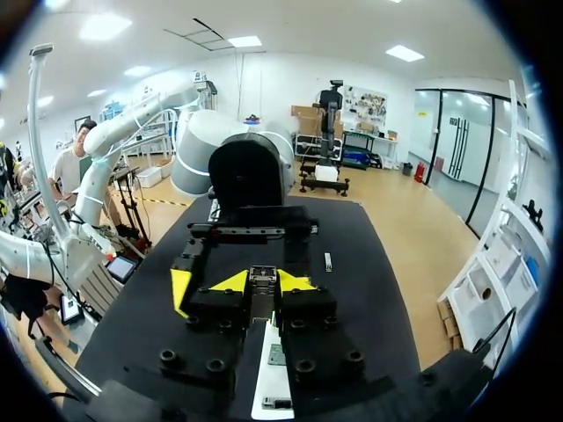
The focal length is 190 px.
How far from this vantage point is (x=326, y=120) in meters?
2.12

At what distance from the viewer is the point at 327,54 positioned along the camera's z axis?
2.81m

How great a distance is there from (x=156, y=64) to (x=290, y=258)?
16.969 ft

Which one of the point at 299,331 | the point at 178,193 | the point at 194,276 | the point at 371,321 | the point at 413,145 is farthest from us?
the point at 413,145

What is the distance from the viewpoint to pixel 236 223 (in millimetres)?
181

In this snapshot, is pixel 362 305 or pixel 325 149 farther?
pixel 325 149

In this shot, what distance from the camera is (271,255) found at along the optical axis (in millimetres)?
471

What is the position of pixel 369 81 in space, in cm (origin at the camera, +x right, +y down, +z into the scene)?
(218.7, -270.7, 295.2)

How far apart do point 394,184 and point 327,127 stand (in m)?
1.83

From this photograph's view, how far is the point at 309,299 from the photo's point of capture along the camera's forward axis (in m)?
0.07

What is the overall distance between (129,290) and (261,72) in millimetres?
4153

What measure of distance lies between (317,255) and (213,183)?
15.04 inches

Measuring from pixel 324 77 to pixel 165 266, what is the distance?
4.14m

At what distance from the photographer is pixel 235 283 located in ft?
0.31

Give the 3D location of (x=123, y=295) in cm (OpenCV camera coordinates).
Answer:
(-34.8, 21.7, 29.9)

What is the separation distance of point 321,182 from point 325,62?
9.113 ft

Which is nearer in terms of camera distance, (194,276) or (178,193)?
(194,276)

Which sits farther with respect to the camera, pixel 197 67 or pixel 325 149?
pixel 197 67

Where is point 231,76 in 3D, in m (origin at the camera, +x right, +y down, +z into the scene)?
(-0.823, -2.784, 3.279)

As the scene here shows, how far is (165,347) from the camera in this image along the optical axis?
8.91 inches

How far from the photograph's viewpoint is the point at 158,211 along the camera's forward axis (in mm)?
1945

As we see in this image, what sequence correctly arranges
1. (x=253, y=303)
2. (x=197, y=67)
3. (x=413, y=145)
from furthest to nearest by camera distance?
(x=413, y=145) → (x=197, y=67) → (x=253, y=303)

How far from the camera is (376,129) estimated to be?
3.44 meters
